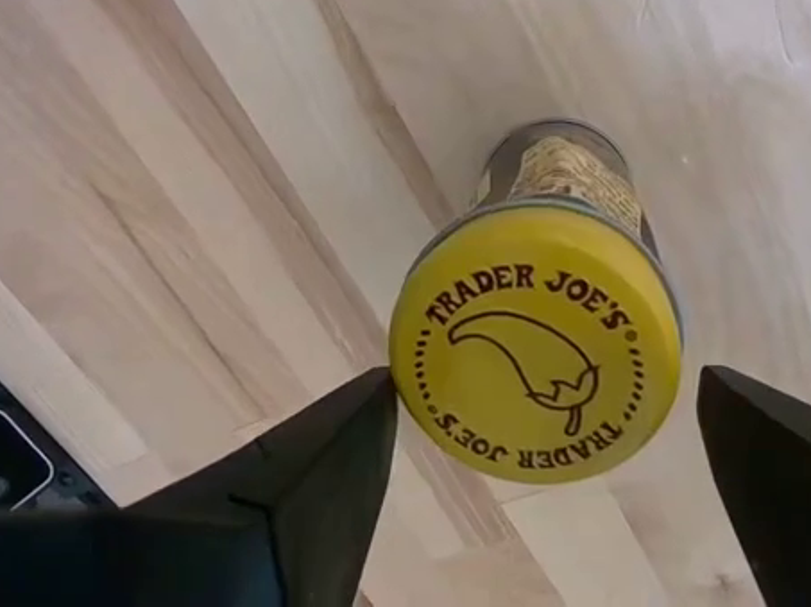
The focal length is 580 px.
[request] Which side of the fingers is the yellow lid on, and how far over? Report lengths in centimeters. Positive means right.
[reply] -0.4
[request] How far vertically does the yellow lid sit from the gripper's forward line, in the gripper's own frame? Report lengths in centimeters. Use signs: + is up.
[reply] 1.7
